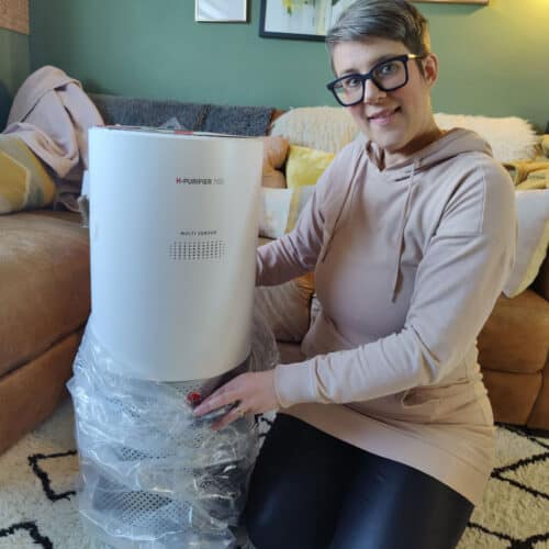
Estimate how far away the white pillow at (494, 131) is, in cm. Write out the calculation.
Edges: (439, 128), (536, 133)
True span ~ 36.5 cm
Span in pixels = sqrt((536 - 439)**2 + (133 - 128)**2) = 97 px
Focal length ~ 490 px
Distance = focal length * true span / span in pixels = 490 * 36.5 / 97 = 184.4 cm
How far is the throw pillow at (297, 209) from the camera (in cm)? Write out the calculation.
Edges: (309, 185), (286, 232)
True span ~ 16.6 cm
Span in pixels = sqrt((309 - 286)**2 + (232 - 185)**2) = 52 px
Distance = focal length * true span / span in pixels = 490 * 16.6 / 52 = 156.4 cm
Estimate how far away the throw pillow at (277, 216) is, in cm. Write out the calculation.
Edges: (277, 188), (273, 239)
True span ~ 16.5 cm
Span in pixels = sqrt((277 - 273)**2 + (239 - 188)**2) = 51 px
Distance = focal length * true span / span in pixels = 490 * 16.5 / 51 = 158.5 cm
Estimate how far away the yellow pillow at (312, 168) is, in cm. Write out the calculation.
Edges: (287, 158), (333, 158)
True span ~ 16.9 cm
Span in pixels = 333 - 287 = 46 px
Distance = focal length * true span / span in pixels = 490 * 16.9 / 46 = 180.0 cm
